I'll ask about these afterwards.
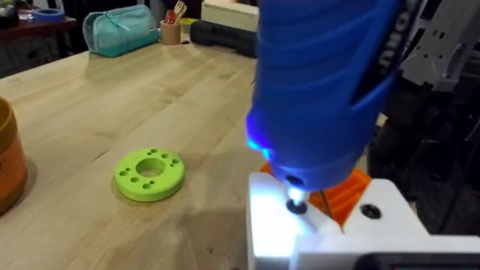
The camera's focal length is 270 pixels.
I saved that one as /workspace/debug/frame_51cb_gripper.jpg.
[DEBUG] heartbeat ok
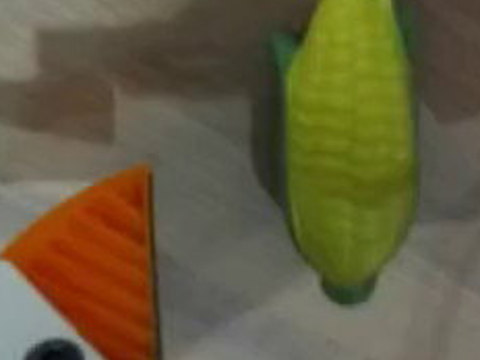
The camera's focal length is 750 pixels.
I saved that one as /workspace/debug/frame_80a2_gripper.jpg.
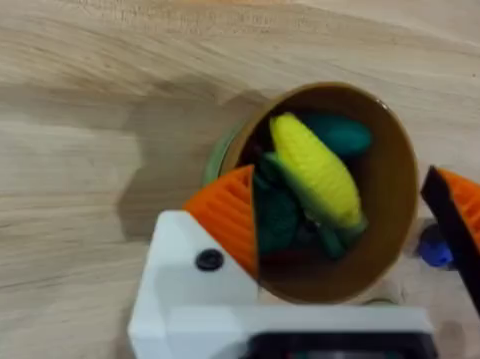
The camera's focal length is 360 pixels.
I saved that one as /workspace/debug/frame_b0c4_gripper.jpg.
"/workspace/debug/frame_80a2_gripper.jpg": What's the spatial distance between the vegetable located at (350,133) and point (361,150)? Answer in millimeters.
5 mm
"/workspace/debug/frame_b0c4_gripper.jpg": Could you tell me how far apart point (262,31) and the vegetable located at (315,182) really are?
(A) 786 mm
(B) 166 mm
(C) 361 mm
B
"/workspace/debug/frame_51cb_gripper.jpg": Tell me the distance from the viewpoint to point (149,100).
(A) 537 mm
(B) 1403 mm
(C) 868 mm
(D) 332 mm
A
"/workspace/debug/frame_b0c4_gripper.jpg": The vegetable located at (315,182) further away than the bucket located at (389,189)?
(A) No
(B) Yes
A
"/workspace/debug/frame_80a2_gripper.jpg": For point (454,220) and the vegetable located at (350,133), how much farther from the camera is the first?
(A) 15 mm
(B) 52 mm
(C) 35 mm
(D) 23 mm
B
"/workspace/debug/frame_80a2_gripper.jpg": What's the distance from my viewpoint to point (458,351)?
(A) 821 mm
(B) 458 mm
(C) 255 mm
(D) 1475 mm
C
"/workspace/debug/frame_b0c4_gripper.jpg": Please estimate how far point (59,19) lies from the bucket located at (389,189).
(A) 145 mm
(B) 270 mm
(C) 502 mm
B
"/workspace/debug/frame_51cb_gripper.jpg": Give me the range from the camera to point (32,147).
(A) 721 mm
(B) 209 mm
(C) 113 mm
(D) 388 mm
D
